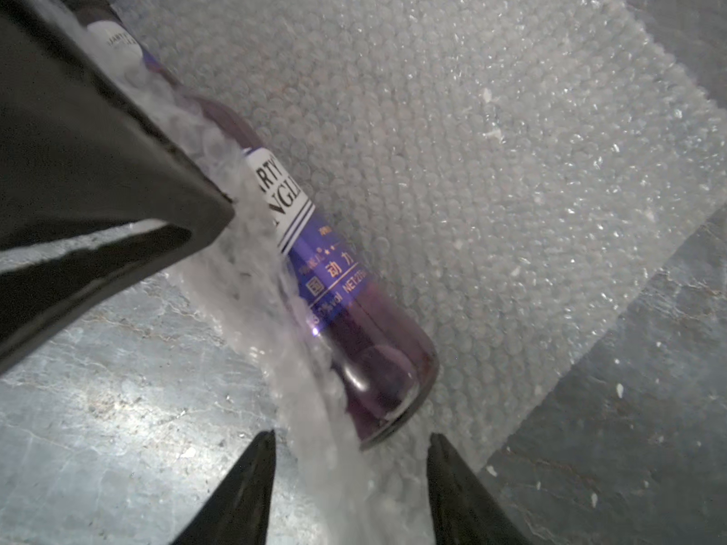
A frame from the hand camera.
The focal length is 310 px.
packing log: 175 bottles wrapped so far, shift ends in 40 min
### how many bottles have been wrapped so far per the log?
175 bottles have been wrapped so far.

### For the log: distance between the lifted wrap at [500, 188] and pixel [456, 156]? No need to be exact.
3 centimetres

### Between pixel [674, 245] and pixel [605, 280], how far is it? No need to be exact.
6 centimetres

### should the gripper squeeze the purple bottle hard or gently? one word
Gently

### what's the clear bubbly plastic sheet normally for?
cushioning items during packing

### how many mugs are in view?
There are no mugs in view.

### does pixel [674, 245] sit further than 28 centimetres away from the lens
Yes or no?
No

